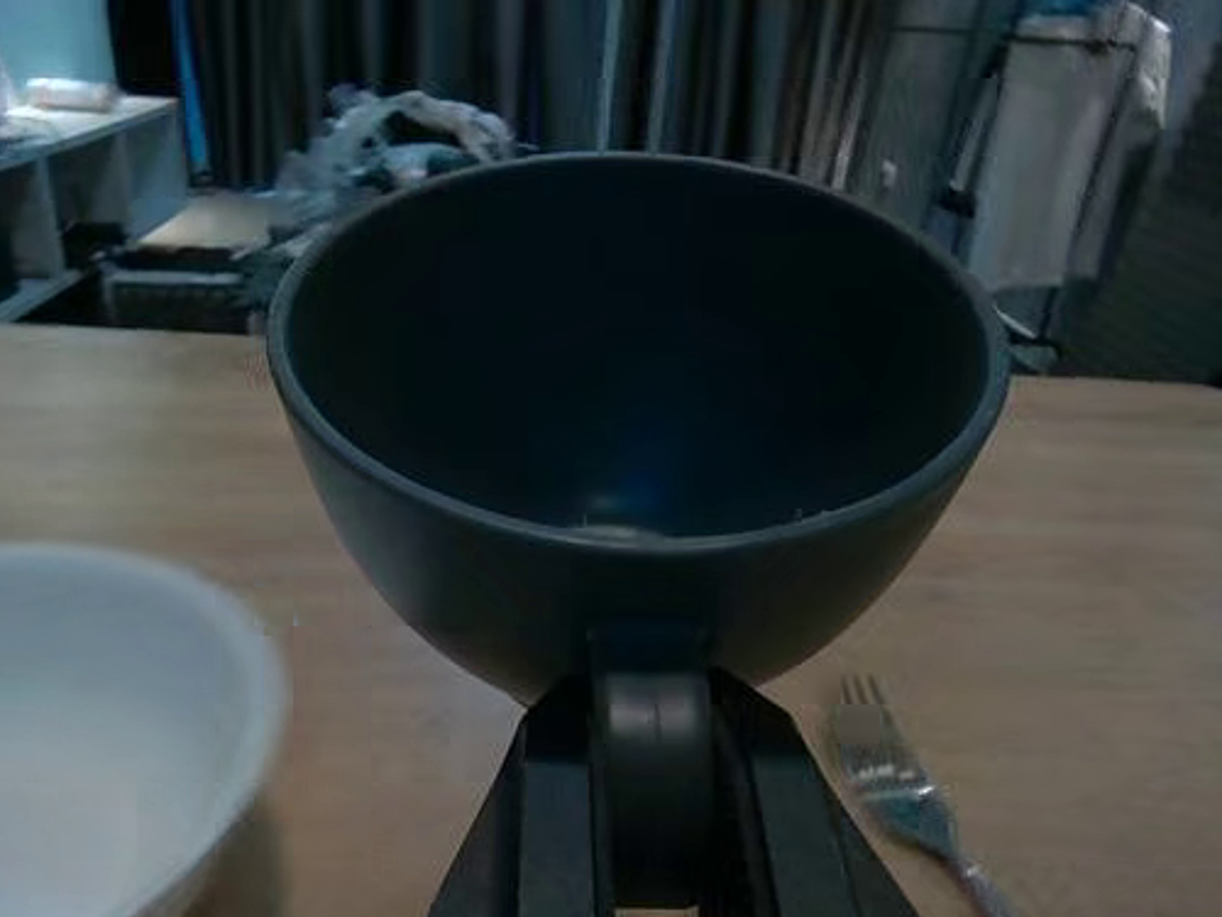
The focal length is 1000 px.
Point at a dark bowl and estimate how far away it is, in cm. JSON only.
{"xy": [656, 397], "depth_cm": 16.9}
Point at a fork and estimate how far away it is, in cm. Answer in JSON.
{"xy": [895, 788], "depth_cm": 26.3}
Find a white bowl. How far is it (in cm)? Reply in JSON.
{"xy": [84, 756], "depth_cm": 24.1}
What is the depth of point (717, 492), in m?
0.170
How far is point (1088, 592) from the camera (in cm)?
36.8
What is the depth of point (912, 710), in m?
0.295
